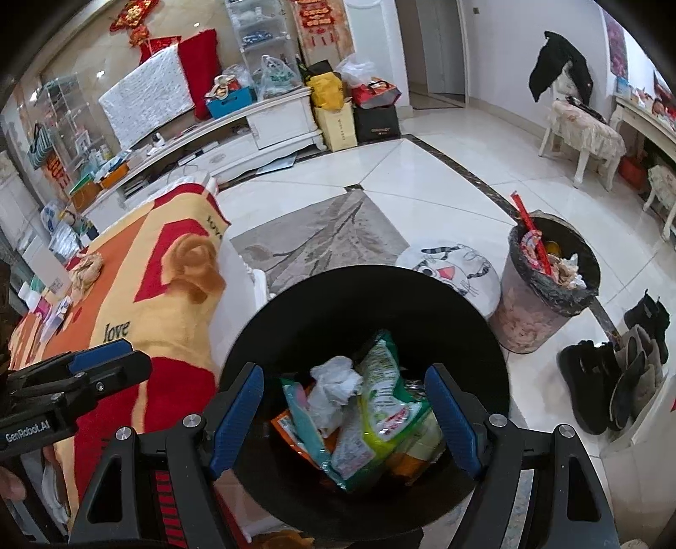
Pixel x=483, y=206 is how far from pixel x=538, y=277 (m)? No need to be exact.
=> roughly 0.7 m
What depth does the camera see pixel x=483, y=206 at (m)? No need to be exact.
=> I'd say 1.0 m.
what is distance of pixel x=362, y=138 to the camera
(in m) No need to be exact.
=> Looks like 1.5 m.
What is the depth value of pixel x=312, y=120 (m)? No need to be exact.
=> It's 1.4 m away.
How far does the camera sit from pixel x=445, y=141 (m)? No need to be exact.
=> Approximately 1.4 m.
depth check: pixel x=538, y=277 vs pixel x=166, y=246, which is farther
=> Pixel x=538, y=277, it's more distant.
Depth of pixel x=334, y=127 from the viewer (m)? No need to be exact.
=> Pixel x=334, y=127 sits about 1.4 m away.
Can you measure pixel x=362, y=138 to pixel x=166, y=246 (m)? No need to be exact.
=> Around 1.7 m, point to point.
